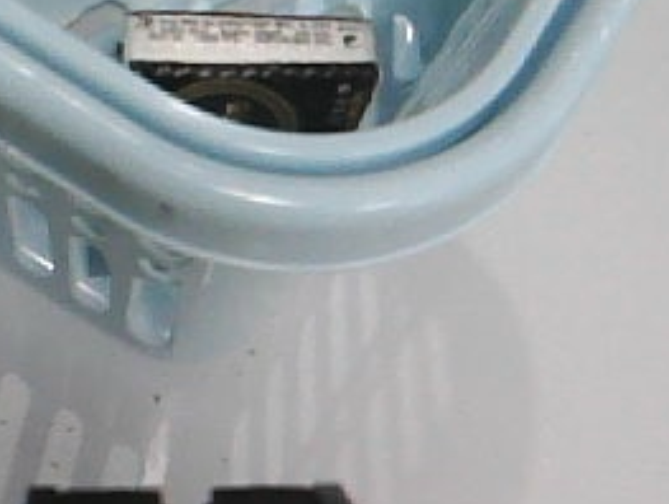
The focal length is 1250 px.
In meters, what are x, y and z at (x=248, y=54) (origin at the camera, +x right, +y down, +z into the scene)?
(-0.024, -0.056, 0.355)

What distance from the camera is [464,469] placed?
0.39m

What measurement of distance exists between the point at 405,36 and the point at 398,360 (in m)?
0.12

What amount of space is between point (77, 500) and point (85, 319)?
0.27 metres

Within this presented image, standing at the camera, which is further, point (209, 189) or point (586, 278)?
point (586, 278)

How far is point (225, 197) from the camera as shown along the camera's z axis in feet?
0.64

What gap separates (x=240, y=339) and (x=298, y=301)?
0.03m

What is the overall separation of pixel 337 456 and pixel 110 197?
0.619 feet

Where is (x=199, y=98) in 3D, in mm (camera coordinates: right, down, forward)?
(-39, -45, 362)

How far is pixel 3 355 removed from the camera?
0.37 metres

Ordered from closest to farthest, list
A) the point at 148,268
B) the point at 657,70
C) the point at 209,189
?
the point at 209,189, the point at 148,268, the point at 657,70

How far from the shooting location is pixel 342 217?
7.92 inches

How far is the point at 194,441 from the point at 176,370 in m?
0.02

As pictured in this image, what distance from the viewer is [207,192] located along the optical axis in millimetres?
196

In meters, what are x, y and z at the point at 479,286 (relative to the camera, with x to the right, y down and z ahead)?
(0.046, 0.011, 0.413)

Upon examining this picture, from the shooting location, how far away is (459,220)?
0.709ft

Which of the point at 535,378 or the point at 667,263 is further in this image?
the point at 667,263

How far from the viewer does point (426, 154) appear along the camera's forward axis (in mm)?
209

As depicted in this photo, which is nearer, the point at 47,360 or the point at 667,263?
the point at 47,360

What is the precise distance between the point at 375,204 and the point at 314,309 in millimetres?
197

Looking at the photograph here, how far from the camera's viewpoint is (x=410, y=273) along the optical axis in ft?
1.34

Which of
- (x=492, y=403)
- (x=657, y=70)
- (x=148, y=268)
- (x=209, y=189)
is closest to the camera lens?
(x=209, y=189)

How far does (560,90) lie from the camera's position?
21.9 centimetres
